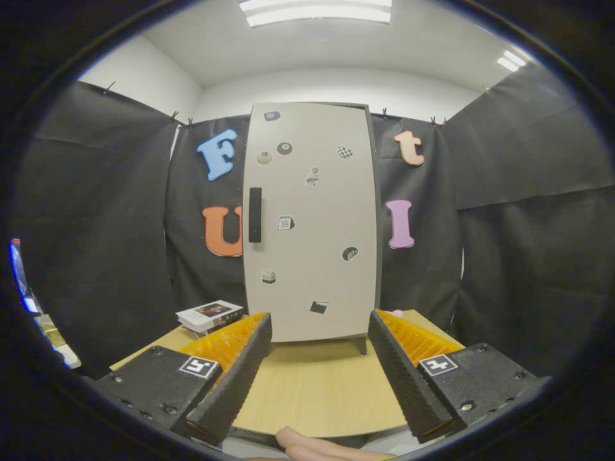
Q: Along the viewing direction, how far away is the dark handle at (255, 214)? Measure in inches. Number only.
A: 19.3
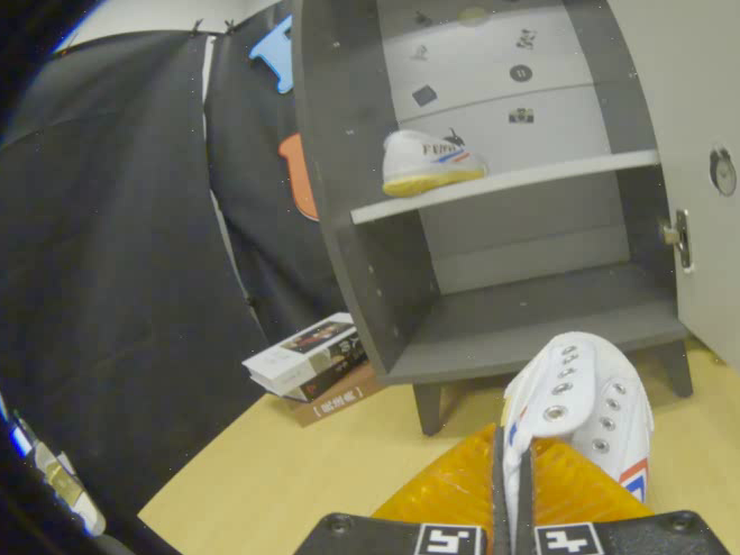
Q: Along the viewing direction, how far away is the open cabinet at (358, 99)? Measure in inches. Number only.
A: 18.0
